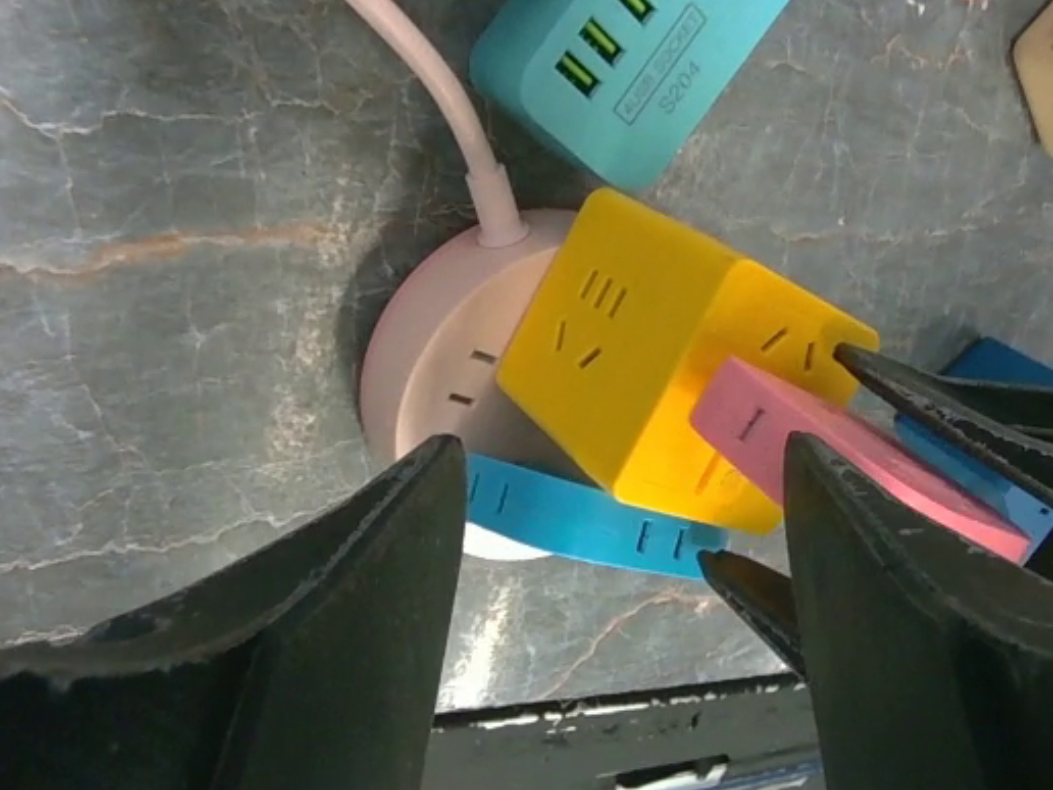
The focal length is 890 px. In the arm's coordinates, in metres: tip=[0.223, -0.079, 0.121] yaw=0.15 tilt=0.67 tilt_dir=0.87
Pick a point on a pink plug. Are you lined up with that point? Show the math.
Pink plug: at (754, 409)
Going straight down, the gripper lands at: (409, 246)
Error right in the image ~ 0.029 m
Error up in the image ~ -0.002 m
Image right, in the arm's axes = (cos(yaw), sin(yaw)) = (cos(0.15), sin(0.15)) = (0.989, 0.149)
Image up, in the arm's axes = (-sin(yaw), cos(yaw)) = (-0.149, 0.989)
Move = error right * image right + error up * image up = 0.029 * (0.989, 0.149) + (-0.002) * (-0.149, 0.989) = (0.029, 0.002) m
New position = tip + move = (0.223, -0.079) + (0.029, 0.002) = (0.252, -0.077) m
Distance to move = sqrt(0.029**2 + 0.002**2) = 0.029 m
Lined up (within 0.02 m)? 0.029 >= 0.02, so no
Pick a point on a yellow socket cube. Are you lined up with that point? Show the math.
Yellow socket cube: at (652, 307)
Going straight down, the gripper lands at: (409, 246)
Error right in the image ~ 0.028 m
Error up in the image ~ 0.006 m, after correcting for the viewing angle (in raw pixels, the point is below the landing spot)
Image right, in the arm's axes = (cos(yaw), sin(yaw)) = (cos(0.15), sin(0.15)) = (0.989, 0.149)
Image up, in the arm's axes = (-sin(yaw), cos(yaw)) = (-0.149, 0.989)
Move = error right * image right + error up * image up = 0.028 * (0.989, 0.149) + 0.006 * (-0.149, 0.989) = (0.027, 0.010) m
New position = tip + move = (0.223, -0.079) + (0.027, 0.010) = (0.250, -0.069) m
Distance to move = sqrt(0.027**2 + 0.010**2) = 0.029 m
Lined up (within 0.02 m)? 0.029 >= 0.02, so no
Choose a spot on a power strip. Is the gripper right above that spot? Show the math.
Power strip: at (621, 37)
Going straight down, the gripper lands at: (409, 246)
Error right in the image ~ 0.048 m
Error up in the image ~ 0.053 m
Image right, in the arm's axes = (cos(yaw), sin(yaw)) = (cos(0.15), sin(0.15)) = (0.989, 0.149)
Image up, in the arm's axes = (-sin(yaw), cos(yaw)) = (-0.149, 0.989)
Move = error right * image right + error up * image up = 0.048 * (0.989, 0.149) + 0.053 * (-0.149, 0.989) = (0.040, 0.060) m
New position = tip + move = (0.223, -0.079) + (0.040, 0.060) = (0.263, -0.019) m
Distance to move = sqrt(0.040**2 + 0.060**2) = 0.072 m
Lined up (within 0.02 m)? 0.072 >= 0.02, so no
